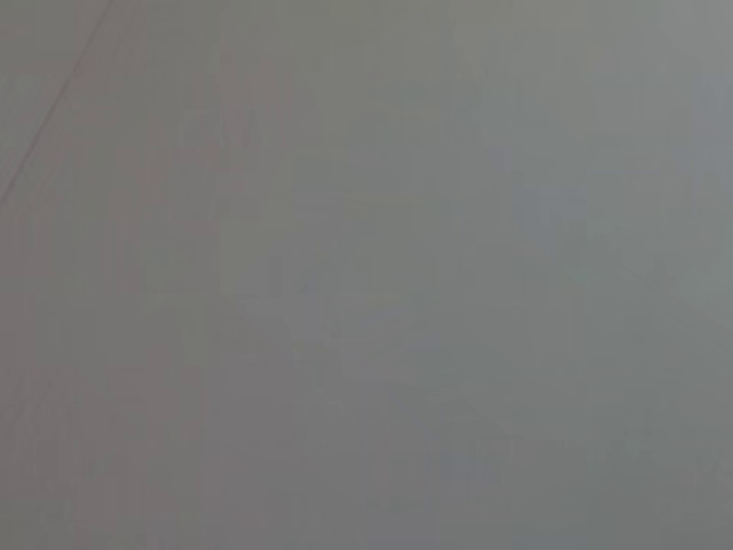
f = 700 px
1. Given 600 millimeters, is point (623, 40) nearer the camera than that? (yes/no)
yes
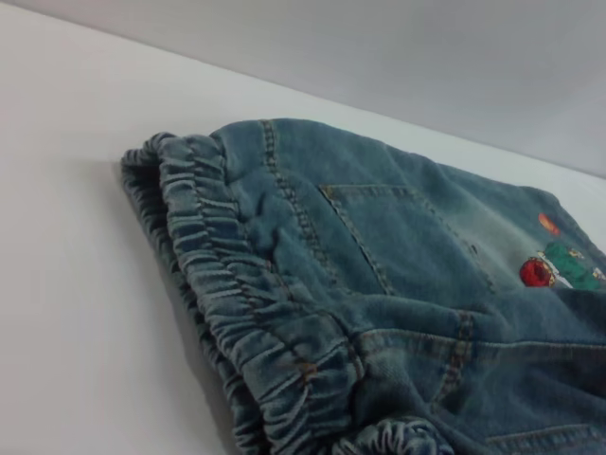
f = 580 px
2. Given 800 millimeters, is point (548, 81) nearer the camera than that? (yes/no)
yes
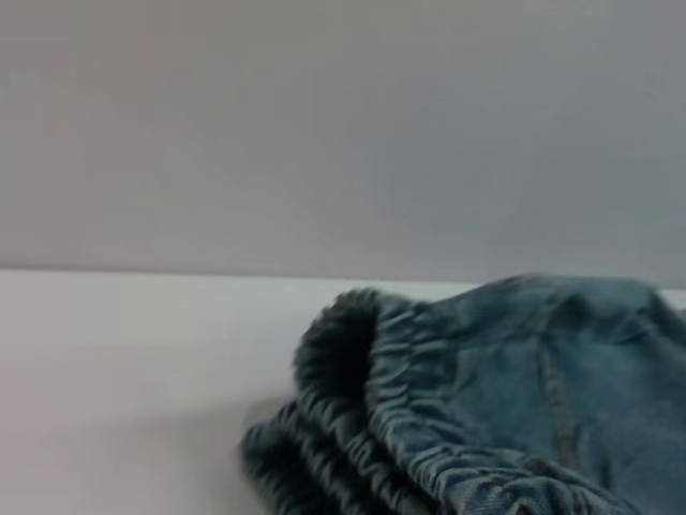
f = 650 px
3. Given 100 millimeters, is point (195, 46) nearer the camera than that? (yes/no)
no
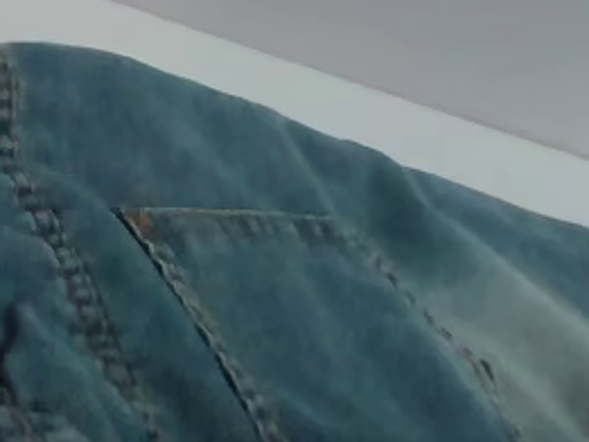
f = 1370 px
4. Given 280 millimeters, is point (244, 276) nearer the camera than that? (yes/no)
no
